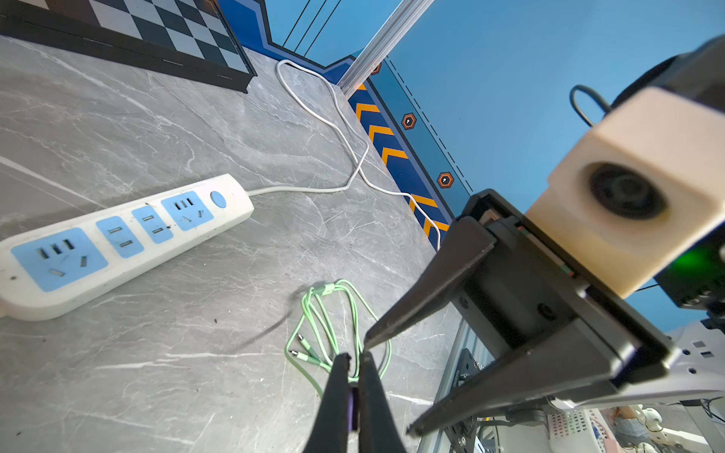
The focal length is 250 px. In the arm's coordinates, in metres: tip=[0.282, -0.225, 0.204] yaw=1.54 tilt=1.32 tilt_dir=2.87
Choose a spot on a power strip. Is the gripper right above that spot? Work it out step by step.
Power strip: pixel (66, 261)
Going straight down, the gripper lands at: (184, 424)
Offset right in the picture ≈ -0.116 m
Offset up in the picture ≈ 0.071 m
Picture right, in the arm's axes = (cos(yaw), sin(yaw)) = (cos(1.54), sin(1.54)) = (0.031, 1.000)
Picture up, in the arm's axes = (-sin(yaw), cos(yaw)) = (-1.000, 0.031)
Move = offset right × picture right + offset up × picture up = -0.116 × (0.031, 1.000) + 0.071 × (-1.000, 0.031) = (-0.075, -0.114) m
Target = tip + move = (0.282, -0.225) + (-0.075, -0.114) = (0.207, -0.339) m
Distance to move = √((-0.075)² + (-0.114)²) = 0.136 m
Lined up (within 0.02 m)? 0.136 ≥ 0.02, so no
